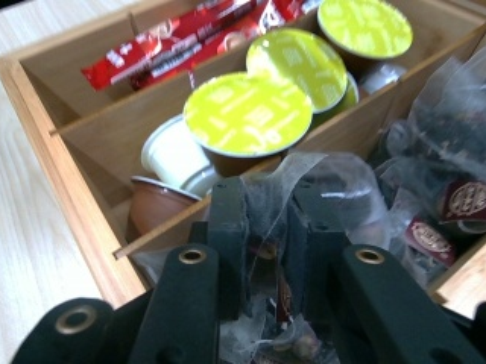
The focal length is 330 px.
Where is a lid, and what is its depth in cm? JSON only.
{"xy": [246, 111], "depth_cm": 13.4}
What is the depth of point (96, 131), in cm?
15.3
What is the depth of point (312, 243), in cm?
7.4
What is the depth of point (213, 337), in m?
0.049
